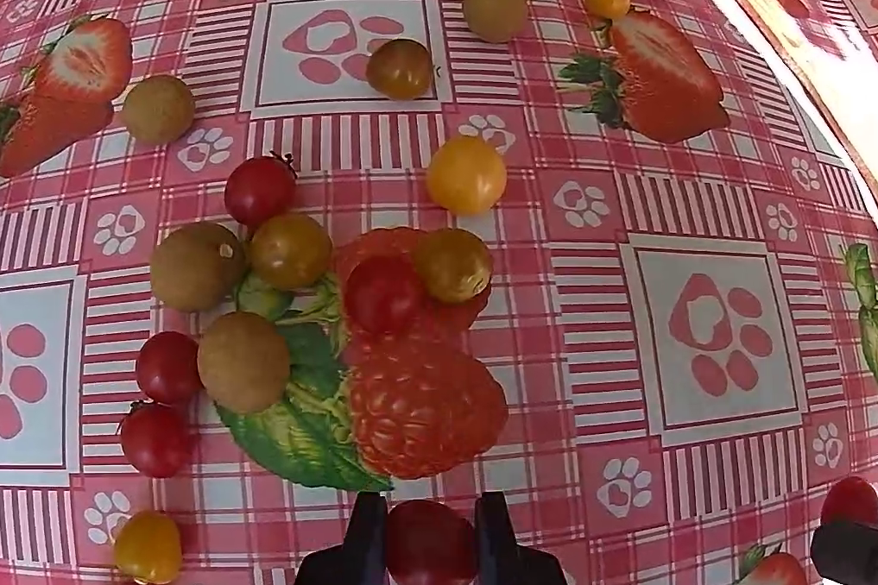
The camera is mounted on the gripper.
Edge to edge, the yellow cherry tomato at column 467, row 173 spans 2.3 cm.
Of the two, the red cherry tomato at column 428, row 544 and the yellow cherry tomato at column 467, row 173, the farther is the yellow cherry tomato.
From the lens, the brownish fruit at column 198, row 263 is about 12.9 cm away.
